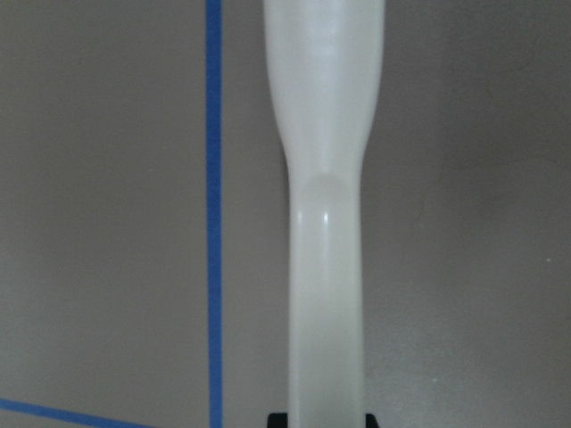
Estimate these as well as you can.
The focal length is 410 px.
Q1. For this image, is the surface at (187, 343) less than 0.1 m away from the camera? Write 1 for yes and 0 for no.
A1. 0

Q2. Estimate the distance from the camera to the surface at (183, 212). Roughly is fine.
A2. I'd say 0.27 m.

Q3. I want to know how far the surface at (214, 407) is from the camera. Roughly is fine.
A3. Looks like 0.30 m.

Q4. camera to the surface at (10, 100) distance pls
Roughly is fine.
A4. It's 0.28 m away.

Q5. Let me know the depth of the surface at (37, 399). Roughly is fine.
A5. About 0.33 m.

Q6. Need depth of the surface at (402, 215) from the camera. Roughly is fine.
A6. About 0.24 m from the camera.

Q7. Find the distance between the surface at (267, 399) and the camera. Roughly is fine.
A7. The depth is 0.29 m.

